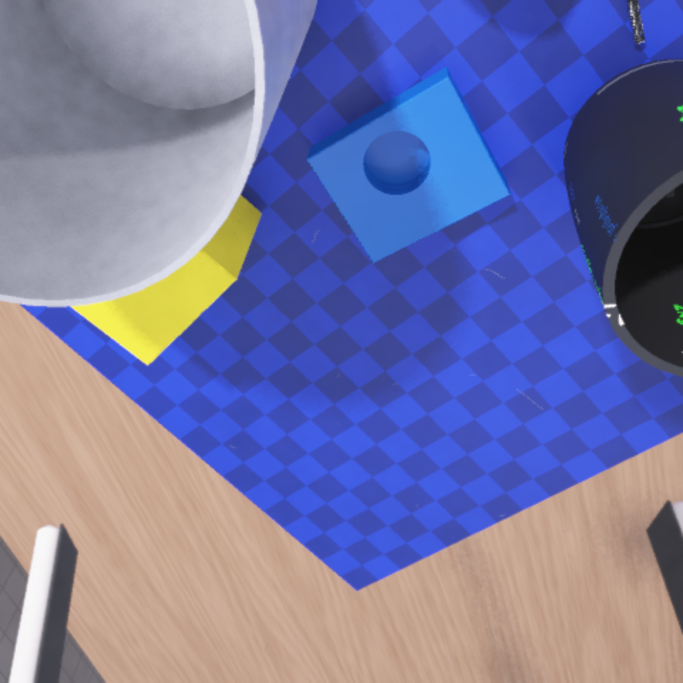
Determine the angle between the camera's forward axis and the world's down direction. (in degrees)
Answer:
~34 deg
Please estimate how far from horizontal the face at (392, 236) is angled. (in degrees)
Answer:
~0 deg
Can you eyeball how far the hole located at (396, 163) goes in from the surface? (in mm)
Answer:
~13 millimeters
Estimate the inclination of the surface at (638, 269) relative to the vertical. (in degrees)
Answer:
~3 deg
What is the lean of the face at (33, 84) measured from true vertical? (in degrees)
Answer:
~1 deg
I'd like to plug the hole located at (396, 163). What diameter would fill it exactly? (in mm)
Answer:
~28 millimeters
